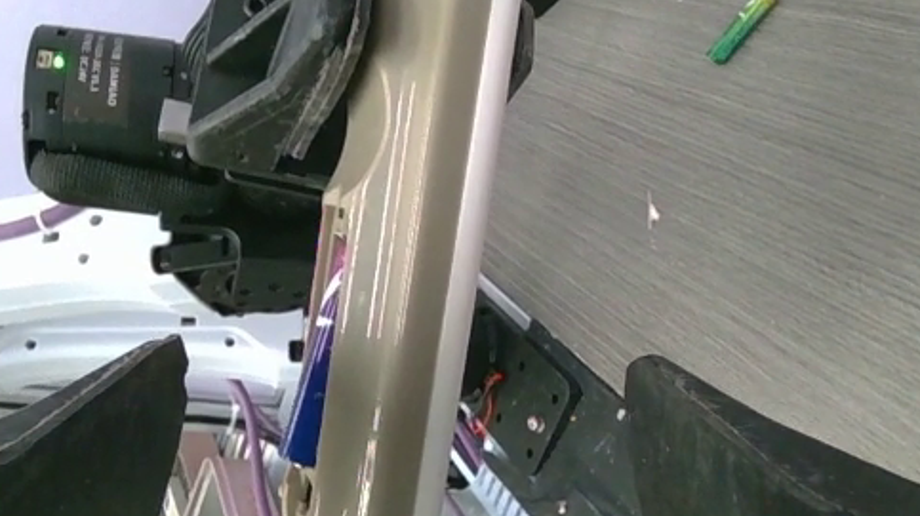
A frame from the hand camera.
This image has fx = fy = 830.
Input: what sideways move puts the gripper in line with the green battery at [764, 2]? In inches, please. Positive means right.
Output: 7.0
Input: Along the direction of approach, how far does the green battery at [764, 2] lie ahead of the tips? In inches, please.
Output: 11.4
